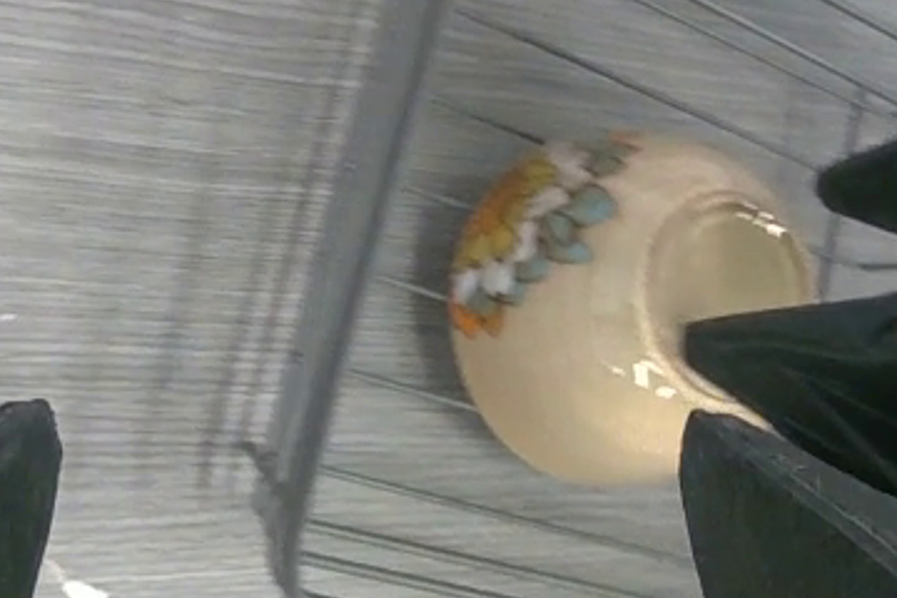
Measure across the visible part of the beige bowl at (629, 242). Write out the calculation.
Actual span ≈ 10.4 cm
Opposite edges: (542, 468), (695, 144)
Span in the image = sqrt((695 - 542)^2 + (468 - 144)^2) = 358 px
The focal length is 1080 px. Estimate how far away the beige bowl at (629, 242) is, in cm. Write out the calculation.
Depth = focal length * actual span / span in the image = 1080 * 10.4 / 358 = 31.4 cm
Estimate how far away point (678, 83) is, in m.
0.40
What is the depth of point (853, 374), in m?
0.23
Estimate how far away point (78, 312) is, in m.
0.31
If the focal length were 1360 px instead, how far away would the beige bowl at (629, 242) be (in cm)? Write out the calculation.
Depth = focal length * actual span / span in the image = 1360 * 10.4 / 358 = 39.5 cm
